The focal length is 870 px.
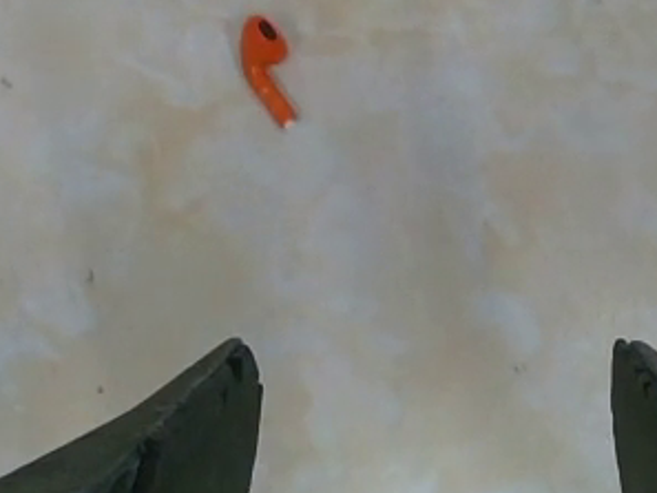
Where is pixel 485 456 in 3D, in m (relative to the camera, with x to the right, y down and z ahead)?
(0.047, 0.063, 0.256)

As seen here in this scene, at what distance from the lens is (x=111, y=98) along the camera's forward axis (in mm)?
259

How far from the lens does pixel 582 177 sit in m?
0.26

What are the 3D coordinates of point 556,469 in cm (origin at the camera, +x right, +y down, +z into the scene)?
(7.0, 6.8, 25.7)

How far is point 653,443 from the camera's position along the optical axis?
11.6 centimetres

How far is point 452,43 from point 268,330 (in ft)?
0.34

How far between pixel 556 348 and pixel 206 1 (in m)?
0.15

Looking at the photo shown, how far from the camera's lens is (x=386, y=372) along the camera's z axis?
257 millimetres

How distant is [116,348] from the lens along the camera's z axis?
0.833 feet

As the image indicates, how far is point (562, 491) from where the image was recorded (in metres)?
0.26

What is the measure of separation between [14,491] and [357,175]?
181 millimetres

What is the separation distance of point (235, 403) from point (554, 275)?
15.3 cm

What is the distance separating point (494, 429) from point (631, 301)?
59 millimetres

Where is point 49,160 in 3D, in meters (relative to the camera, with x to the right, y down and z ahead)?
(-0.078, -0.024, 0.257)

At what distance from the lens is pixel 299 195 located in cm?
25.9

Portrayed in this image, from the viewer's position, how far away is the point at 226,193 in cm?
25.8

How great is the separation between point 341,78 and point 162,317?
0.09 meters

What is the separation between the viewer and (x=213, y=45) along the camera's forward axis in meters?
0.26
